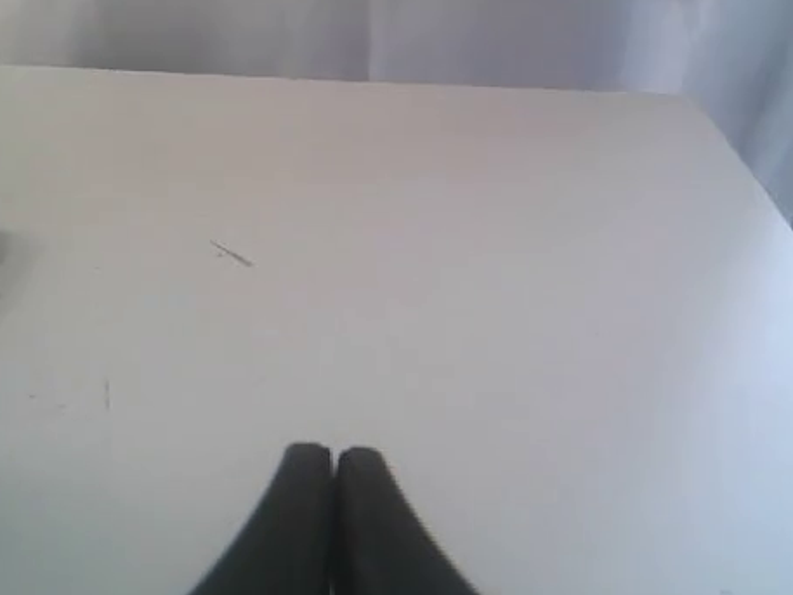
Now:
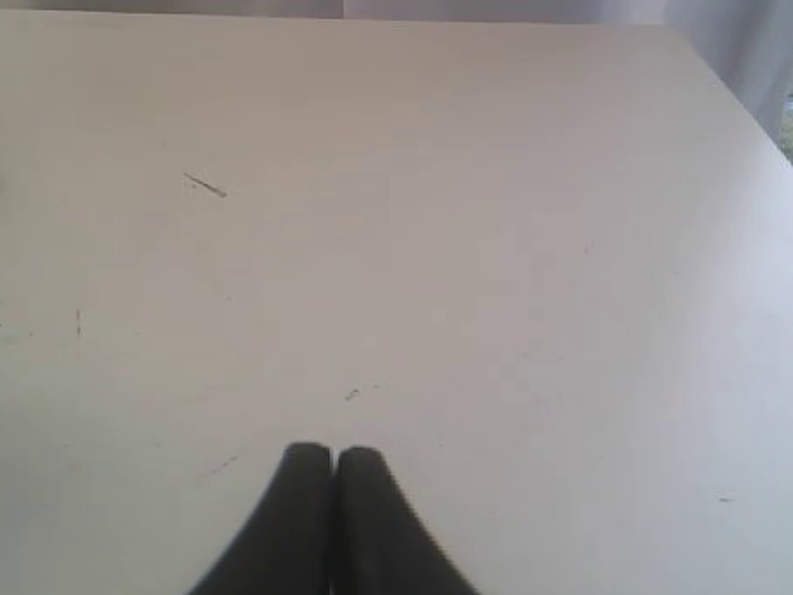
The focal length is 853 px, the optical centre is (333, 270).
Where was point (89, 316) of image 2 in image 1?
[119, 389]
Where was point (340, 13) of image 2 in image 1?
[366, 75]
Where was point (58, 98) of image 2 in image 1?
[92, 159]
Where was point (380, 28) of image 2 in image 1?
[403, 91]
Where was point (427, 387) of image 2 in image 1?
[442, 472]
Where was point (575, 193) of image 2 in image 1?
[590, 270]
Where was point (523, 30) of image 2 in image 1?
[542, 95]
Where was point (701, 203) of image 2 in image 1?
[714, 284]
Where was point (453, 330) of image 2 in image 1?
[468, 412]
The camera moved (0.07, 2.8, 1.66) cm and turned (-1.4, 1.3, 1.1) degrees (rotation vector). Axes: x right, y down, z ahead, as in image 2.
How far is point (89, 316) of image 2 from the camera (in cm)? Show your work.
Match in image 1: (119, 389)
Lens distortion: small
Without the rotation = (119, 389) rotated by (1.4, -1.3, -1.1) degrees = (101, 373)
Parallax in y = 373 - 316 = 57 px
Pixels from centre = 373 - 270 = 103 px
Depth = (focal length * move down - pixels from centre * move ahead) / parallax = (853 * 2.8 - 103 * 1.66) / 57 = (2388.4 - 170.98) / 57 = 2217.42 / 57 = 38.9 cm
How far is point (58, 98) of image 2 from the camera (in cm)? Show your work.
Match in image 1: (92, 159)
Lens distortion: small
Without the rotation = (92, 159) rotated by (1.4, -1.3, -1.1) degrees = (68, 142)
Parallax in y = 142 - 98 = 44 px
Pixels from centre = 142 - 270 = -128 px
Depth = (focal length * move down - pixels from centre * move ahead) / parallax = (853 * 2.8 - (-128) * 1.66) / 44 = (2388.4 - (-212.48)) / 44 = 2600.88 / 44 = 59.1 cm
